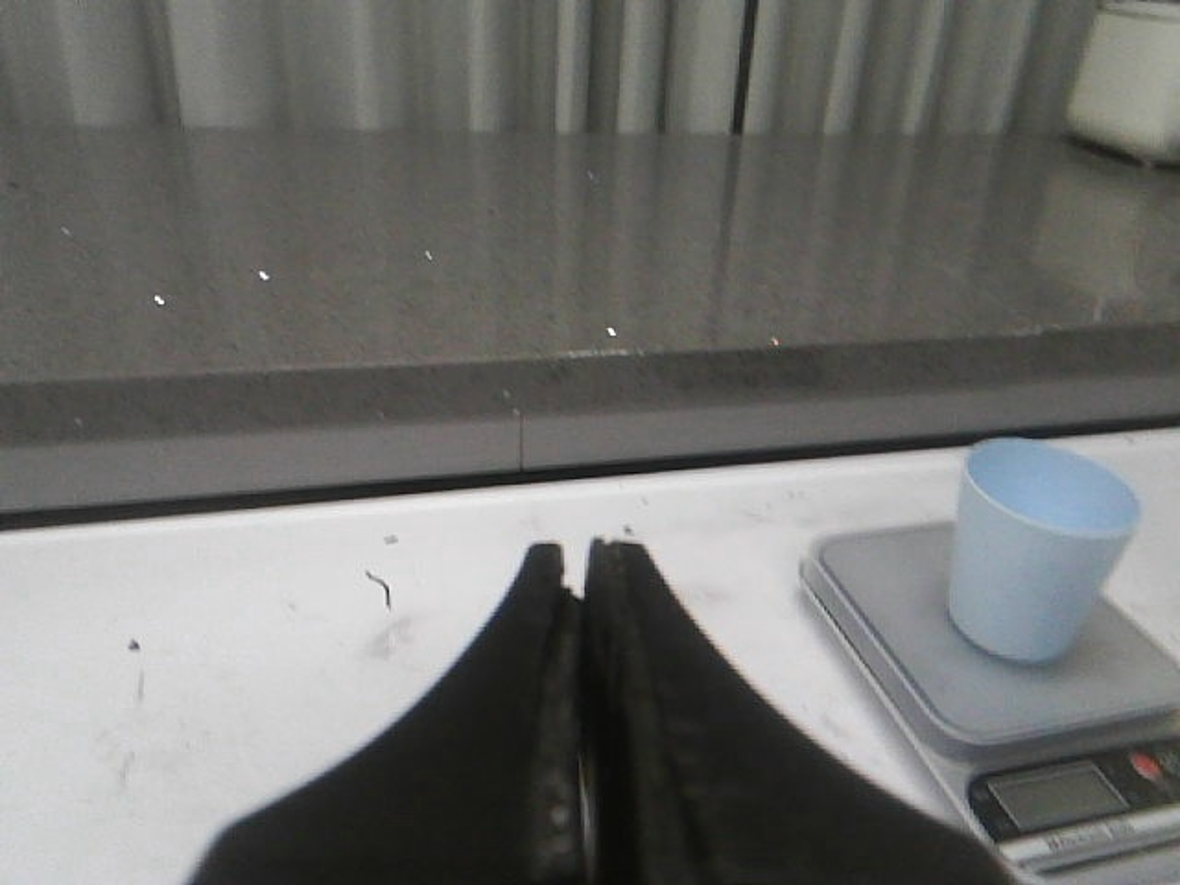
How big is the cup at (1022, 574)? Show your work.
Actual size ≈ 10.3 cm
Opposite edges: (994, 654), (1066, 452)
Size in the image = √((1066 − 994)² + (654 − 452)²) = 214 px
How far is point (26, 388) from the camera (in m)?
0.506
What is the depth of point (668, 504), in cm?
59.9
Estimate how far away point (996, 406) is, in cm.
68.0
